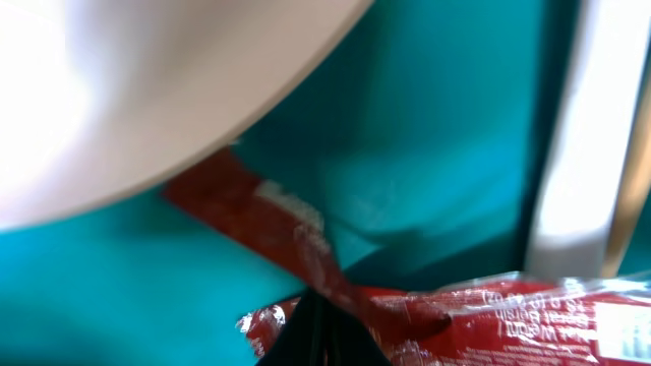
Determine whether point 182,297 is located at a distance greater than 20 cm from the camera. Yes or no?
no
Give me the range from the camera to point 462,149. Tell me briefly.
I'd say 7.7 cm.
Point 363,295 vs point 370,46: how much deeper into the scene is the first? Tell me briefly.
By about 3.0 cm.
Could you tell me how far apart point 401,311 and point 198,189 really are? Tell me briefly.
About 6.5 cm.
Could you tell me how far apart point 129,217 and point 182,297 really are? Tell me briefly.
It comes to 2.9 cm.
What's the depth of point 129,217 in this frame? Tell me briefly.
The depth is 8.0 cm.
